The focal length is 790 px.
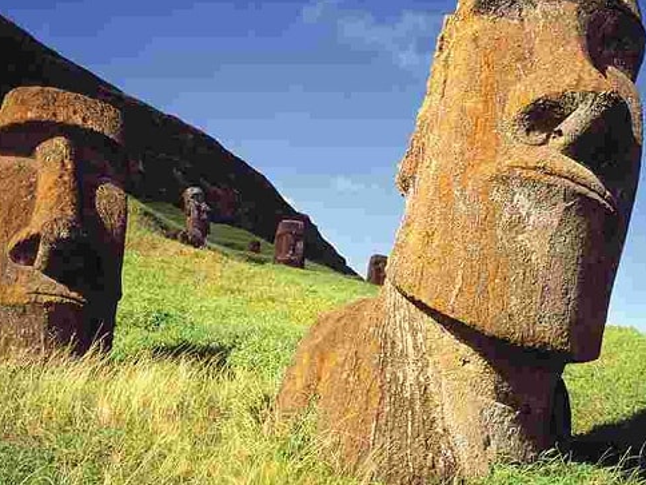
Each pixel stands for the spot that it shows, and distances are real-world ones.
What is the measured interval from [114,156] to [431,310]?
14.7 ft

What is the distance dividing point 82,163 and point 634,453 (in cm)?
532

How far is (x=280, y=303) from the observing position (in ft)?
64.0

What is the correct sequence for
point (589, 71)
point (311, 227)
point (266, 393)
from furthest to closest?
point (311, 227) → point (266, 393) → point (589, 71)

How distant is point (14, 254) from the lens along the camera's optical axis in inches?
270

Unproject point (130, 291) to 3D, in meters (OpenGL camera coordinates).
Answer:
(-4.24, -1.08, -17.44)

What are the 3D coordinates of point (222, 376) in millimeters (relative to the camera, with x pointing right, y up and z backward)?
(-890, -1179, -7018)

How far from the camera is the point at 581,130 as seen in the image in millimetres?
4219

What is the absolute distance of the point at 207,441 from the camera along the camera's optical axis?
475 cm

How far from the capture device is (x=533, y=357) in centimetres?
441

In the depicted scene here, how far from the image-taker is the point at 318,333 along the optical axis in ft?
18.4

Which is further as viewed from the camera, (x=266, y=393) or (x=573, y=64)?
(x=266, y=393)

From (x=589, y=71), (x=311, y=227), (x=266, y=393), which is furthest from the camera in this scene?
(x=311, y=227)

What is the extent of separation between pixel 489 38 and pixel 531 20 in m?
0.27

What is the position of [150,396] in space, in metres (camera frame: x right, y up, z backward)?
(-1.20, -1.07, -5.54)

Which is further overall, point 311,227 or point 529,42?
point 311,227

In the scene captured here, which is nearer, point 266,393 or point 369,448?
point 369,448

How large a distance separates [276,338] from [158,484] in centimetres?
740

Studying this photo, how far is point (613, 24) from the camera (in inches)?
188

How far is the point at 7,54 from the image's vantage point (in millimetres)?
57852

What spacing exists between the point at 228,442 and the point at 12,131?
167 inches

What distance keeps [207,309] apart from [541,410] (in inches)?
495

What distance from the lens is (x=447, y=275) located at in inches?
171
